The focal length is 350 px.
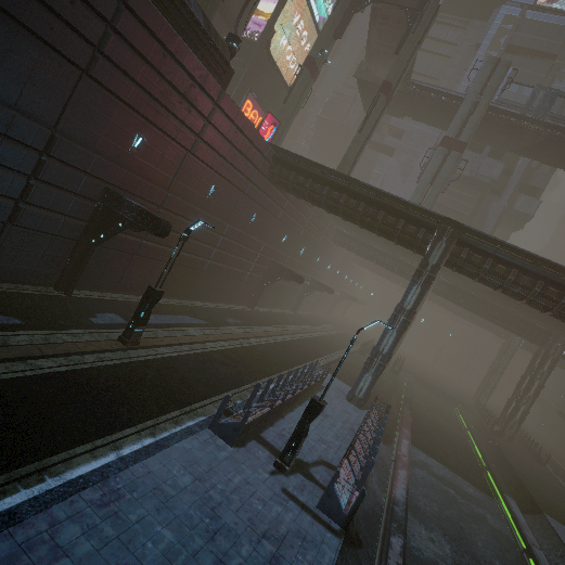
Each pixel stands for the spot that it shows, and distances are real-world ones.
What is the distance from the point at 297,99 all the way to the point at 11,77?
24.1 m

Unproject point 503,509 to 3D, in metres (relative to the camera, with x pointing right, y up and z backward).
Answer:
(12.72, -12.98, -19.55)

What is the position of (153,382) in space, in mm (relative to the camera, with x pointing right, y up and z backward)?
(-4415, -3419, -12355)

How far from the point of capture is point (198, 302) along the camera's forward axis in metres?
25.4

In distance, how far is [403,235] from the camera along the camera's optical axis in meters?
20.6

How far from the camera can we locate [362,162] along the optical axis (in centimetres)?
5033

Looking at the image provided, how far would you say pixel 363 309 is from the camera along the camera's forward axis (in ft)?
257

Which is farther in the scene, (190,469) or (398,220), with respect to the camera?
(398,220)

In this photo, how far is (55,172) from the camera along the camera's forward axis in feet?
43.5

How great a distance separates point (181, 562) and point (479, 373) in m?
75.6

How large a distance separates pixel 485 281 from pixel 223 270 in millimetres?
17416

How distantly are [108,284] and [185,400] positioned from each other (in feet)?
29.6

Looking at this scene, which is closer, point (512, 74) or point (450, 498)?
point (450, 498)

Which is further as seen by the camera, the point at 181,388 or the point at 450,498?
the point at 450,498

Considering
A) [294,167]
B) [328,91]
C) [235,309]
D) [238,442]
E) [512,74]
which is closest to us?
[238,442]

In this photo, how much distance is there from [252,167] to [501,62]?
25113mm

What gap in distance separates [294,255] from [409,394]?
18009 mm

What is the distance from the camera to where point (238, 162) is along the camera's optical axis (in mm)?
21328

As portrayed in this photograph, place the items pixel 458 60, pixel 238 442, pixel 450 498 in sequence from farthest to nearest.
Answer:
pixel 458 60 → pixel 450 498 → pixel 238 442

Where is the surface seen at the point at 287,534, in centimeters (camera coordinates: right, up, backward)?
(16, -622, -878)

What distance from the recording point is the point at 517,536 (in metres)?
17.1

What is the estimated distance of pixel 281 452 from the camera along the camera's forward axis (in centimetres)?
1106

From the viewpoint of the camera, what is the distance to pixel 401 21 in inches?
1170
